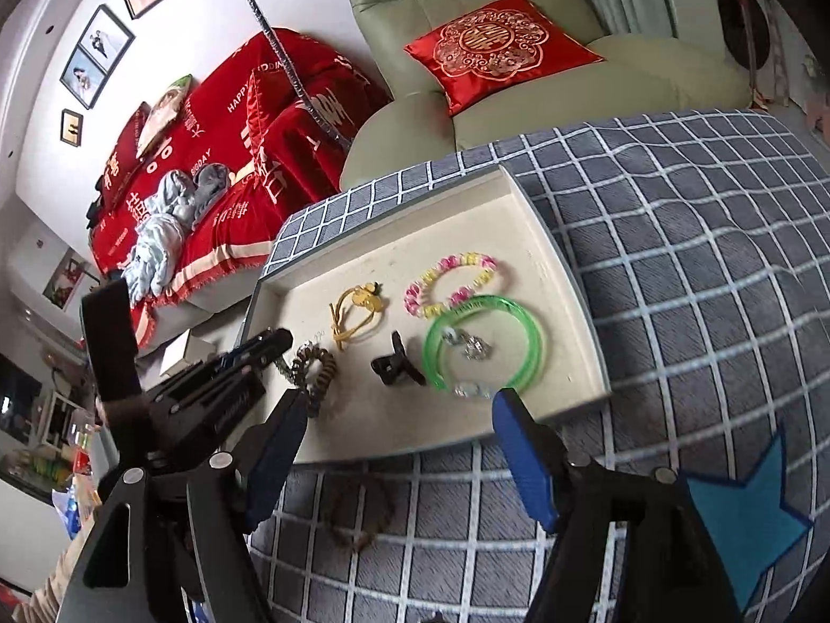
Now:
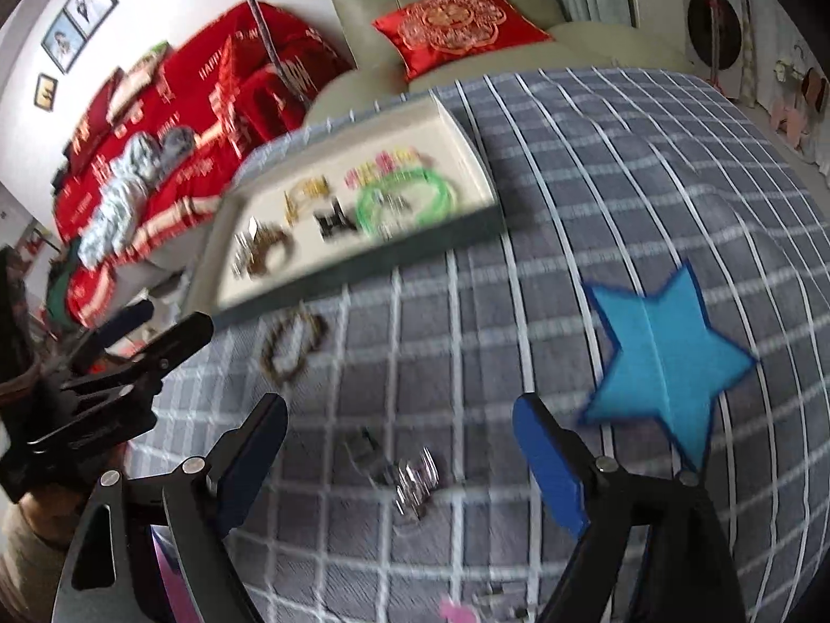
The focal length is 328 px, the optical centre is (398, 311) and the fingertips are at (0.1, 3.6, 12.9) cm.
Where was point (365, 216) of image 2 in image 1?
[435, 365]
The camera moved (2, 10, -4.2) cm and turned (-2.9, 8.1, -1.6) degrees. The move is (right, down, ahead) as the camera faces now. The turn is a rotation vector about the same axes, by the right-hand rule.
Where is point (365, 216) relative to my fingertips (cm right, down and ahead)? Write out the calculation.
In image 1: (435, 365)
Lens distortion: small
Corrected for the turn = (435, 365) rotated by (2.9, -8.1, 1.6) degrees = (387, 348)
Parallax in y = 348 - 216 = 132 px
Pixels from centre = 348 - 311 = 37 px
Depth = (focal length · move down - pixels from centre · move ahead) / parallax = (328 · 10 - 37 · (-4.2)) / 132 = (3280 - (-155.4)) / 132 = 3435.4 / 132 = 26.0 cm
Right of the camera ≈ -2.7 cm
Down from the camera ≈ -7.8 cm
From the fingertips = (right, down, depth) - fingertips = (-2.7, -7.8, 26.0) - (0.1, 3.6, 12.9) = (-2.8, -11.4, 13.1) cm
Would the fingertips close on that exact spot? no
